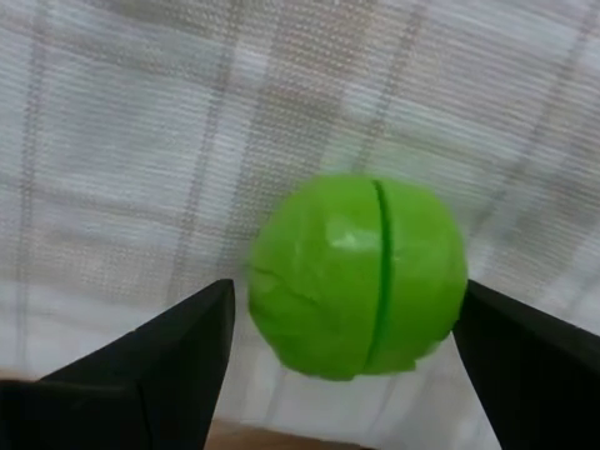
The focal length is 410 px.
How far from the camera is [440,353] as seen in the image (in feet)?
0.432

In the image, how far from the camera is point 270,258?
89 millimetres

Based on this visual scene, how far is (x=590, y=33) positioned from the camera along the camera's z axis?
0.305ft

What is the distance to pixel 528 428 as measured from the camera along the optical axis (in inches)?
2.88

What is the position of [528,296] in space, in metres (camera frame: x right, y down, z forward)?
(0.070, 0.022, 0.122)

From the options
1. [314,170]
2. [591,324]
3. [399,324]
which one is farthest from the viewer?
[591,324]

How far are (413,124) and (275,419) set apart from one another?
0.353ft

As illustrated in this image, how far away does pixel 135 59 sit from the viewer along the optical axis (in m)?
0.091

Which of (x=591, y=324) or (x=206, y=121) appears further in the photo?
(x=591, y=324)

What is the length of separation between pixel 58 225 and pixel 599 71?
0.460 feet

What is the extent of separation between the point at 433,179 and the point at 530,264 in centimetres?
4.2

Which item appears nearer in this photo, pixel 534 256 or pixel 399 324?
pixel 399 324

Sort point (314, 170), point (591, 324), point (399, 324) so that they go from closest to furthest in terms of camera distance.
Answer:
point (399, 324) < point (314, 170) < point (591, 324)

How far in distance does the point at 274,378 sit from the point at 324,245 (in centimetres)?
7.0

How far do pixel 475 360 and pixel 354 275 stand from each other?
0.120 ft

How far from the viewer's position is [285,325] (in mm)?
86

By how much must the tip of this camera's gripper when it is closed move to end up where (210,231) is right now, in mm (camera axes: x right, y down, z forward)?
(-37, -17, 1)

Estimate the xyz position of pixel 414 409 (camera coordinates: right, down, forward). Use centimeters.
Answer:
(4.1, 6.5, 14.2)

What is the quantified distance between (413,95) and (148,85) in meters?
0.062

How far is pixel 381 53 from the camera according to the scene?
0.308ft

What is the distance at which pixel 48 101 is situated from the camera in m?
0.093

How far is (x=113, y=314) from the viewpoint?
117 millimetres

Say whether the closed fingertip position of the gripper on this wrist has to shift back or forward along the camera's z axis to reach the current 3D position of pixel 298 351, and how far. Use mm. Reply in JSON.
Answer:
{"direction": "back", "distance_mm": 22}

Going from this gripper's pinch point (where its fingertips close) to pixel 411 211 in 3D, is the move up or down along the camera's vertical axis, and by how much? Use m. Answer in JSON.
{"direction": "up", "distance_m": 0.021}

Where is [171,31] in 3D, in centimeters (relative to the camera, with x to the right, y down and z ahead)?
(-2.8, -4.2, 8.9)

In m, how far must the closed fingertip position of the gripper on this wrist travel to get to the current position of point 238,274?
0.031

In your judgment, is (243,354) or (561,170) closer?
(561,170)
